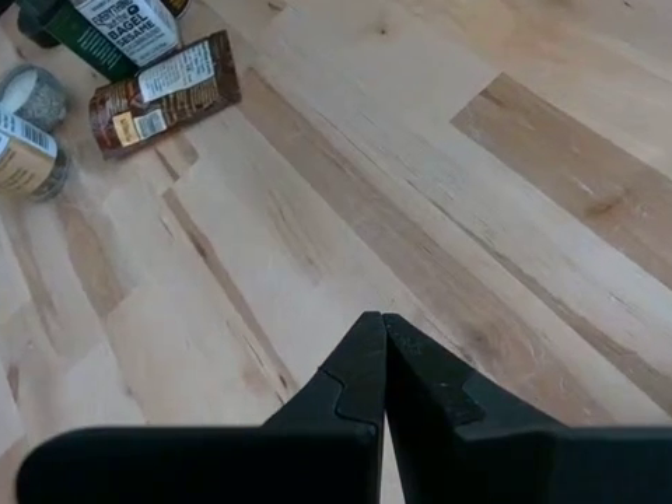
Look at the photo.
Which one is farther, camera-wise: the surface at <193, 90> or the surface at <242, 252>?
Options: the surface at <193, 90> | the surface at <242, 252>
the surface at <193, 90>

Which one is farther, camera-wise: the surface at <30, 58> or the surface at <186, 31>?
Options: the surface at <30, 58> | the surface at <186, 31>
the surface at <30, 58>

Which one is farther, camera-wise: the surface at <224, 324> or the surface at <224, 139>?
Options: the surface at <224, 139> | the surface at <224, 324>
the surface at <224, 139>

